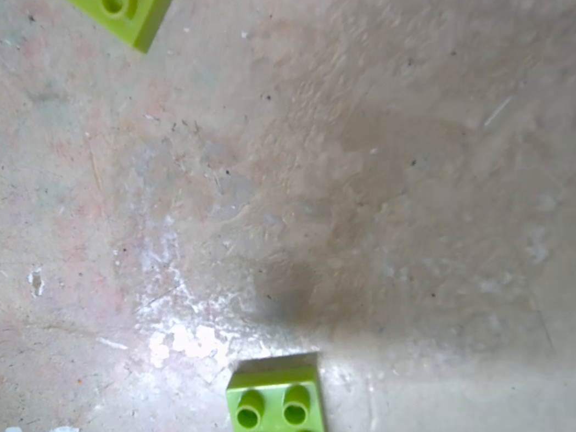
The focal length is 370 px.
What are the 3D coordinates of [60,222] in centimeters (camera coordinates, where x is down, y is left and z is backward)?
(0.2, 8.3, -13.0)

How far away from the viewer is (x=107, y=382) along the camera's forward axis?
0.137 m

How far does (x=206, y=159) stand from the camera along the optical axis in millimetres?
123

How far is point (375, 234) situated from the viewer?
0.121m

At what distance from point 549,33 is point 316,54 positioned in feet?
0.207

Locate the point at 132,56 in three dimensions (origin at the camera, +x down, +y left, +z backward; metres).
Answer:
(-0.048, 0.051, -0.121)

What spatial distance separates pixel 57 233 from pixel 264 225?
3.05 inches

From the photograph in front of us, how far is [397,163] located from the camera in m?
0.118

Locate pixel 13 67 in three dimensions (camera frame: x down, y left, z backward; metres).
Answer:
(-0.047, 0.094, -0.125)

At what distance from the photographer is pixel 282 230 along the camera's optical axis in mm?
124

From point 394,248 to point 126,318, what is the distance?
0.323 feet

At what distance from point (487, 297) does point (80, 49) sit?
0.151 m

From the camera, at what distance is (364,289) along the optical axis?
0.124 metres

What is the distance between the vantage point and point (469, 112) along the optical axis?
0.115 m

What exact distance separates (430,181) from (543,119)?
33mm

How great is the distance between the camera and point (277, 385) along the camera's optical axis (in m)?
0.118

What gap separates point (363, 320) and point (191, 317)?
6.1cm

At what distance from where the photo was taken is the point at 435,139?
0.117 meters
